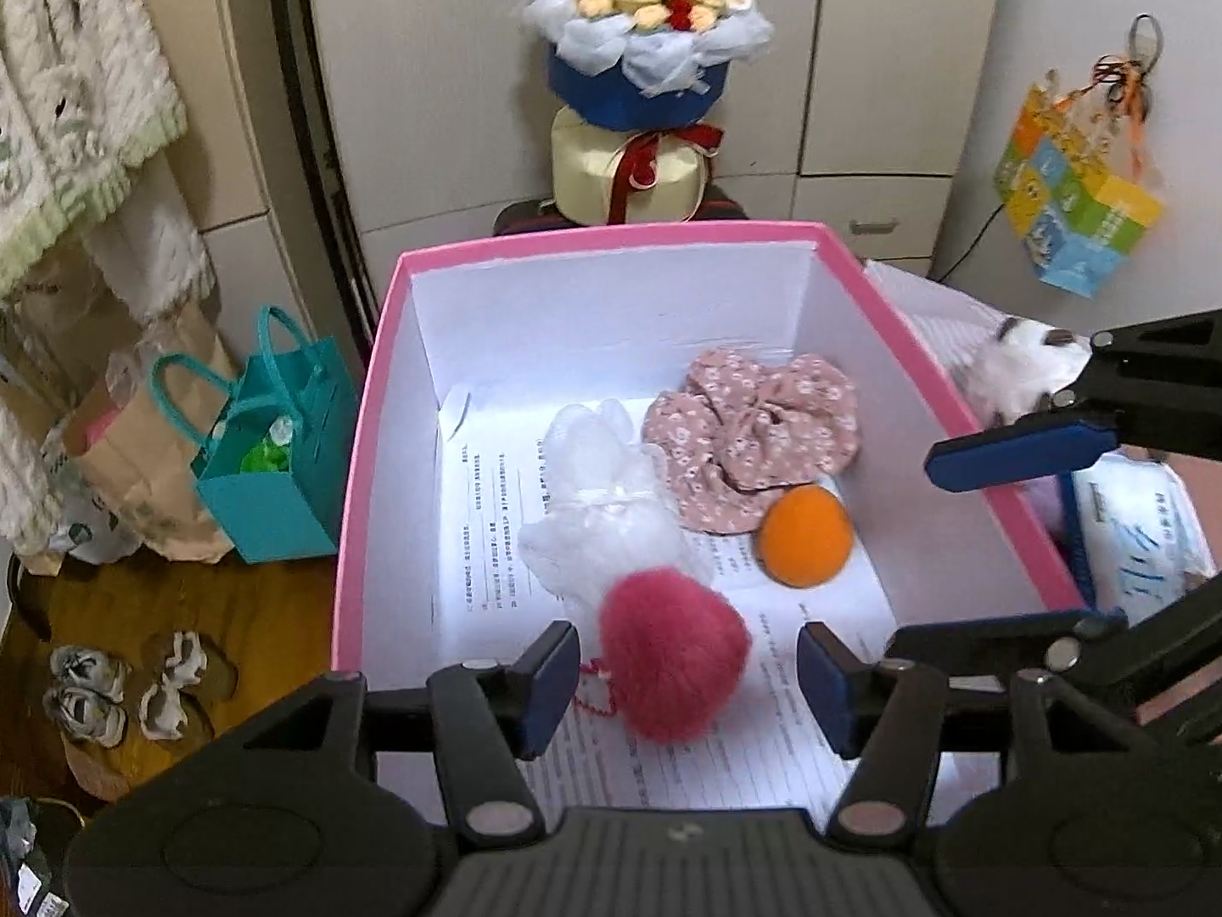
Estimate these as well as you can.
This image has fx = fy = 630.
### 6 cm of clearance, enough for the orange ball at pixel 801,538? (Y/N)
Y.

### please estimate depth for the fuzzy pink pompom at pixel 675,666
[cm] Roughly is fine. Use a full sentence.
Looking through the camera, the fuzzy pink pompom at pixel 675,666 is about 21 cm away.

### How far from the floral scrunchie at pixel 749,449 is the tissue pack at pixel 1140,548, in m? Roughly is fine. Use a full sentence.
A straight line from the tissue pack at pixel 1140,548 to the floral scrunchie at pixel 749,449 would be 0.21 m long.

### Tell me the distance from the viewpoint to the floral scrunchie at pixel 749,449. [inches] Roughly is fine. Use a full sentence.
The distance from the camera to the floral scrunchie at pixel 749,449 is 11 in.

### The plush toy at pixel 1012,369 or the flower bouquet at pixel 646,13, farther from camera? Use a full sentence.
Of the plush toy at pixel 1012,369 and the flower bouquet at pixel 646,13, the one sitting further away is the flower bouquet.

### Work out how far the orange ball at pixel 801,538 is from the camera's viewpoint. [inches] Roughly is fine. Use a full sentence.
Relative to the camera, the orange ball at pixel 801,538 sits at a depth of 10 in.

